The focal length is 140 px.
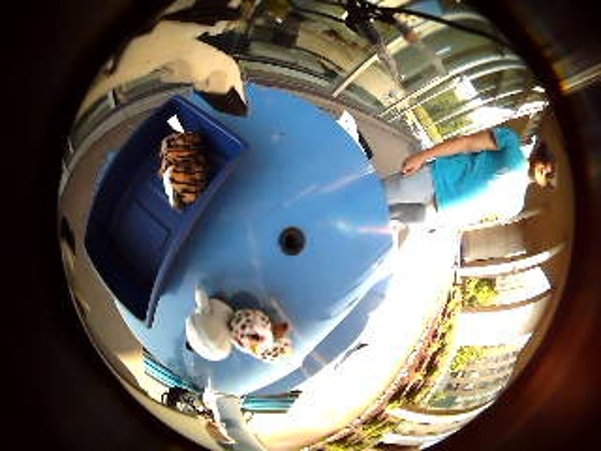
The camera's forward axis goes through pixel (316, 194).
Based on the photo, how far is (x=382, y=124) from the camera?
2.266m

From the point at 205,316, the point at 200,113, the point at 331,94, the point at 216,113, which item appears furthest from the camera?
the point at 331,94

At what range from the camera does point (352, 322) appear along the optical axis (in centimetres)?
40.6

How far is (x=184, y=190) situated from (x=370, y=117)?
2602 millimetres

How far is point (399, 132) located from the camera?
268.3 cm

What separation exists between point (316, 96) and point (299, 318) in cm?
185.8

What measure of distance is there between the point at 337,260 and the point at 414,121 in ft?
16.583

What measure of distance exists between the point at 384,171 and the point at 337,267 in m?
2.054

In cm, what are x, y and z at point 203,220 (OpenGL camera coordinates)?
(-23.0, -2.8, -25.1)

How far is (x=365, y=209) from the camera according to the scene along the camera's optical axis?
535mm

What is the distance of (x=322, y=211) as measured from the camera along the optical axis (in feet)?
1.379

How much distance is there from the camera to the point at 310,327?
1.068 ft

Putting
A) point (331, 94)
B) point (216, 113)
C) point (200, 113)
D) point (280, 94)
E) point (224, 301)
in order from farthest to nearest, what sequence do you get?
point (331, 94) > point (280, 94) > point (216, 113) > point (224, 301) > point (200, 113)

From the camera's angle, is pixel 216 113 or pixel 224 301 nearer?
pixel 224 301

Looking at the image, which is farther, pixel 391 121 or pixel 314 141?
pixel 391 121

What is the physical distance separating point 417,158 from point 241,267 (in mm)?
846

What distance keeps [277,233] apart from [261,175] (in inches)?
5.91

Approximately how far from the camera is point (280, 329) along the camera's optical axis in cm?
23.4

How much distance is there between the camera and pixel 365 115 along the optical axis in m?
1.916

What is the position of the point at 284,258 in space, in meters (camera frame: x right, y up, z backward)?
(-0.070, -0.125, -0.333)

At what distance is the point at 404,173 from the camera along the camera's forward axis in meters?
0.670

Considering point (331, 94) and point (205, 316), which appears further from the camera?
point (331, 94)

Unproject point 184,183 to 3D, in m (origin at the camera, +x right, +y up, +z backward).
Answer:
(-0.221, 0.041, -0.188)
